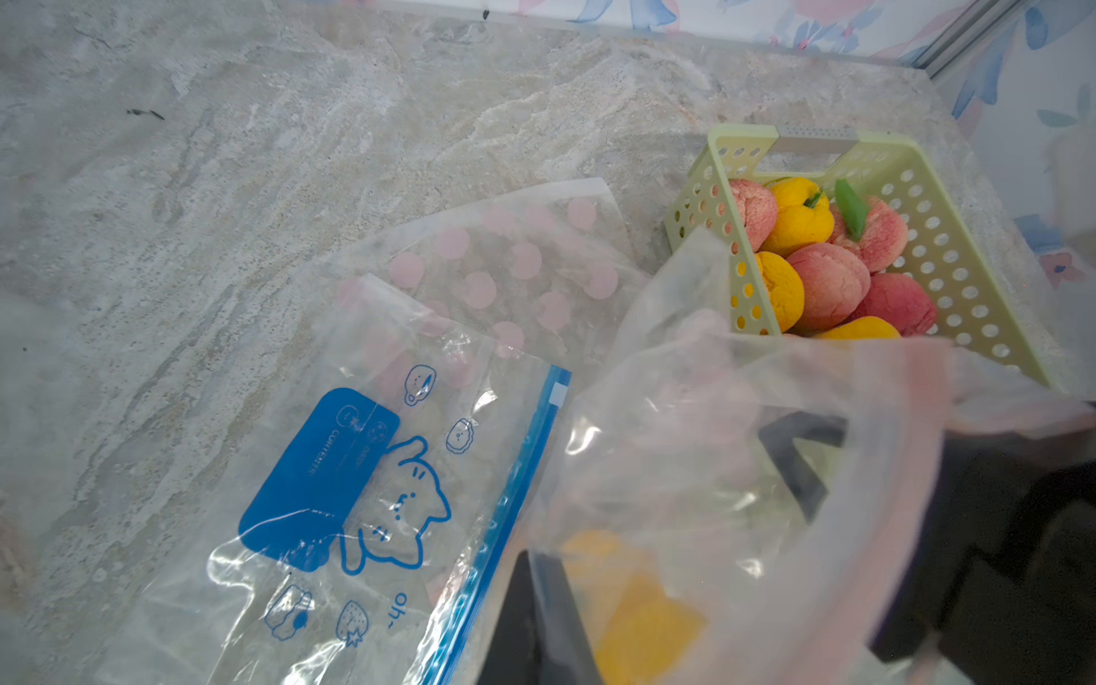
Not the pixel distance, the real one: how far is the pink-dotted bag at (504, 261) from the blue label panel at (321, 474)? Round it. Spell it out.
=> Seven inches
Give me the width of the blue label panel at (321, 474), please. Round it. Spell it out.
=> Two inches
distance from camera to the pink-dotted bag at (504, 261)? Round it. Spell it out.
=> Twelve inches
